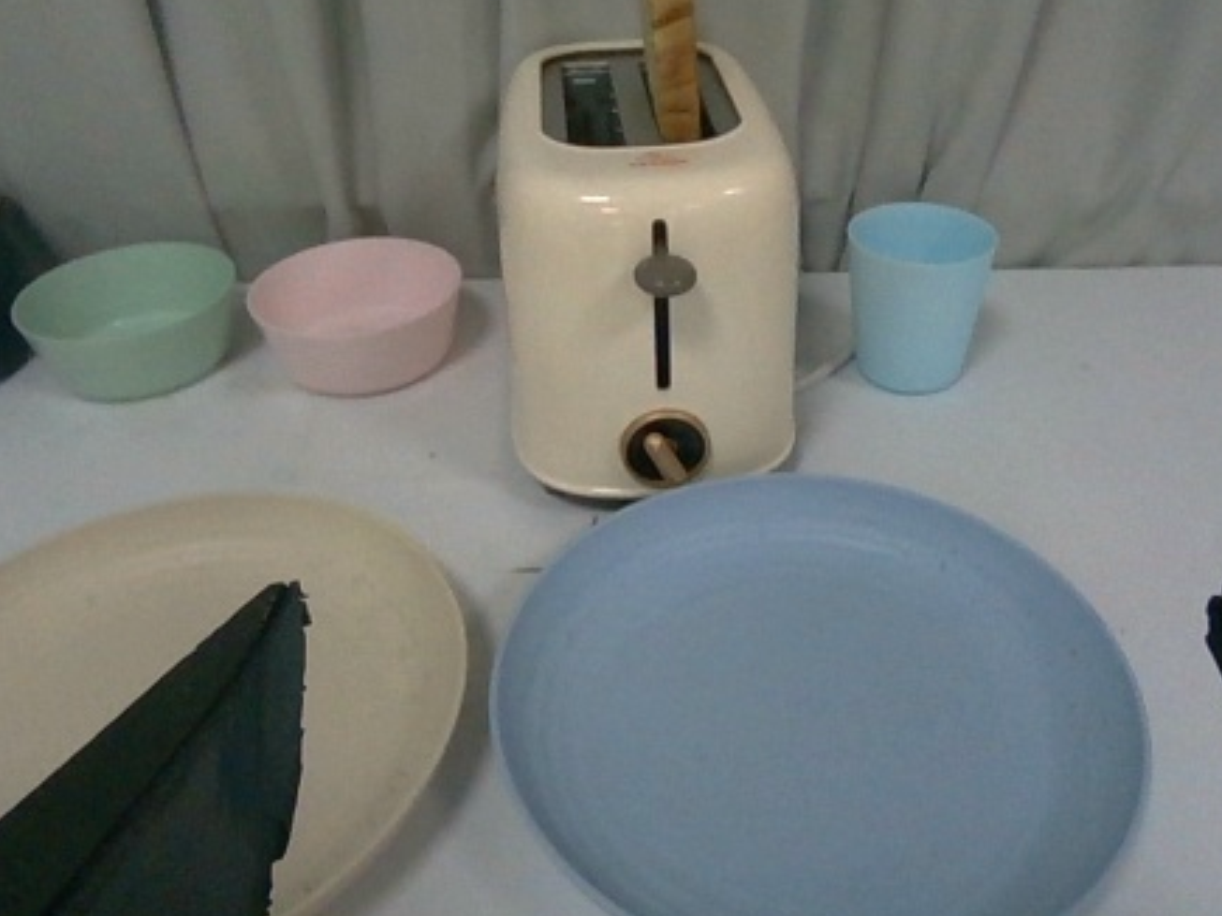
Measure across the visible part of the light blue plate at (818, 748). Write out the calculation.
Actual span ~ 21.8 cm
Opposite edges: (534, 585), (1104, 870)
Apparent span = sqrt((1104 - 534)**2 + (870 - 585)**2) = 637 px
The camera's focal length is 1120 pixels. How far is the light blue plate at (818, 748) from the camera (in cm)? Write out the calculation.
Depth = focal length * actual span / apparent span = 1120 * 21.8 / 637 = 38.3 cm
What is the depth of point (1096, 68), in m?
0.637
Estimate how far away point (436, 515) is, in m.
0.529
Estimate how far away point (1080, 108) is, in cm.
65.1
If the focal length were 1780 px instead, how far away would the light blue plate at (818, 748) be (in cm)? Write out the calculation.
Depth = focal length * actual span / apparent span = 1780 * 21.8 / 637 = 60.9 cm
